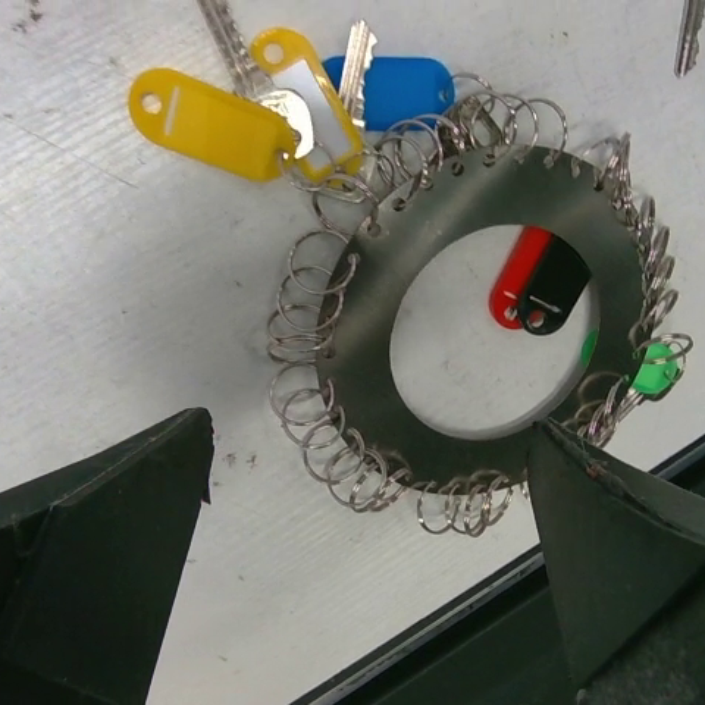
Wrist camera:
To line the blue plastic tag at column 404, row 87 up vertically with the yellow-tagged key at column 199, row 121 in the picture, must the blue plastic tag at column 404, row 87 slide to the right?
A: no B: yes
=> A
If the gripper slid straight sideways into the yellow-tagged key at column 199, row 121, which side of the yellow-tagged key at column 199, row 121, as the camera sees it, would not take the hit, left or right?
A: left B: right
=> A
